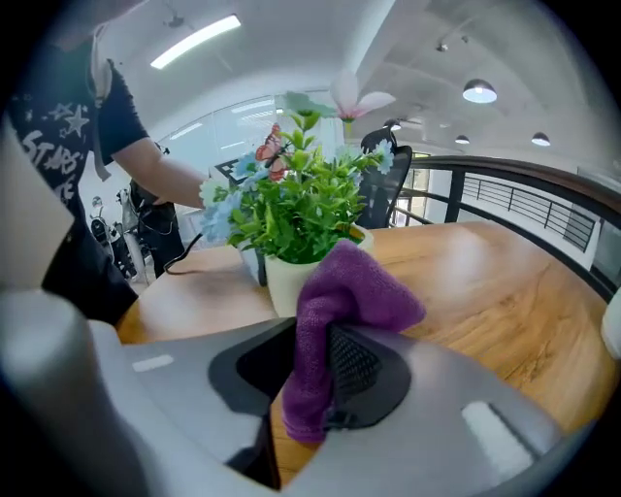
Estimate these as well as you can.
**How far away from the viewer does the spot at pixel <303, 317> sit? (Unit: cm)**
roughly 9.5 cm

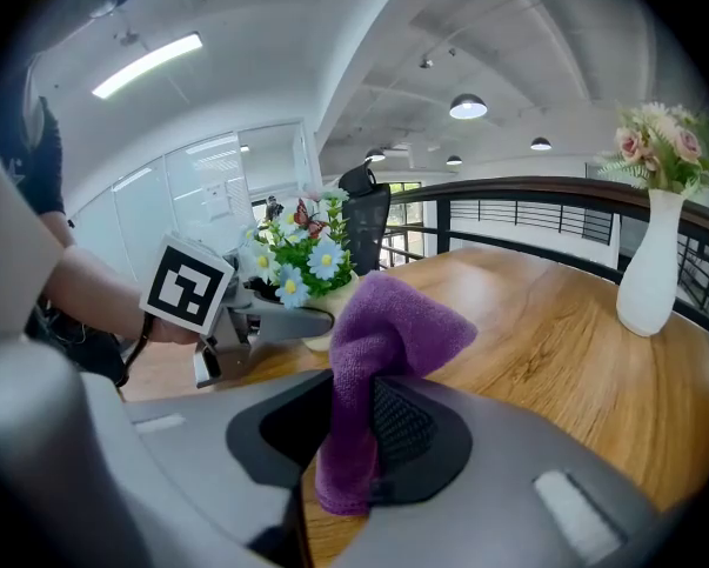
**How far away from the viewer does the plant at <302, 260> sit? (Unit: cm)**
roughly 16.8 cm

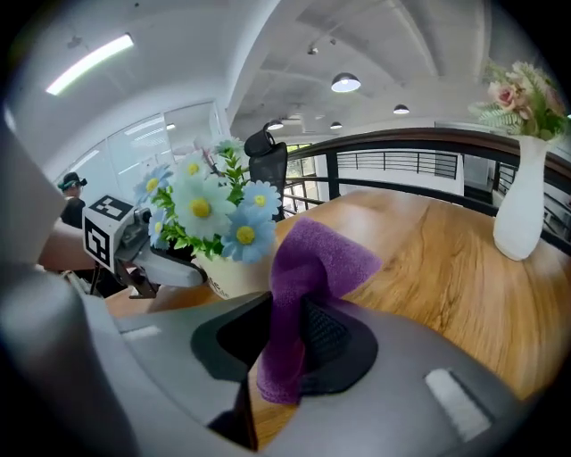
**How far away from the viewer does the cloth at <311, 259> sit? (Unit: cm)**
roughly 10.0 cm

